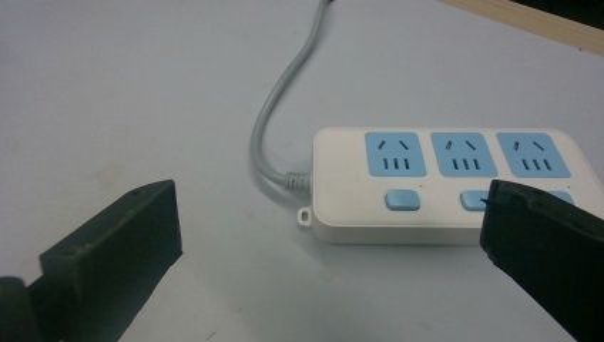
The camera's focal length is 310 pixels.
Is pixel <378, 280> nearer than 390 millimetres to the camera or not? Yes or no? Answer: Yes.
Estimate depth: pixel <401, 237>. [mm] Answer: 176 millimetres.
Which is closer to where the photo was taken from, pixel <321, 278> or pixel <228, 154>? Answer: Pixel <321, 278>.
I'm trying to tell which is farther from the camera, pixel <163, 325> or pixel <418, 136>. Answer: Pixel <418, 136>.
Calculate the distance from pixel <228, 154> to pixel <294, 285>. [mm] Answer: 108 millimetres.
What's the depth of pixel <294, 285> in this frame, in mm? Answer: 178 millimetres.
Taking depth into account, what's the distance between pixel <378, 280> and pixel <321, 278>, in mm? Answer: 33 millimetres.
